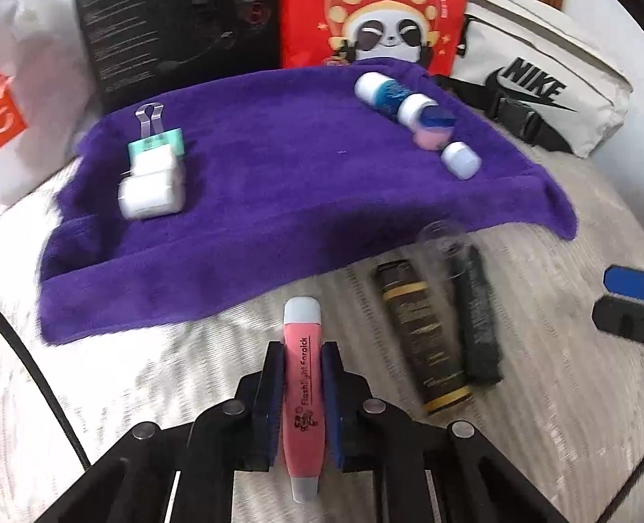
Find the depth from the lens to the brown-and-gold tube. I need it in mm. ~123 mm.
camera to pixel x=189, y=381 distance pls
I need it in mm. ~115 mm.
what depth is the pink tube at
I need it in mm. ~108 mm.
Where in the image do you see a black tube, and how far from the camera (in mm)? x=474, y=317, 129 mm
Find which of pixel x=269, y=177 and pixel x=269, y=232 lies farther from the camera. Pixel x=269, y=177.
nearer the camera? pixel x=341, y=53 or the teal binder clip The teal binder clip.
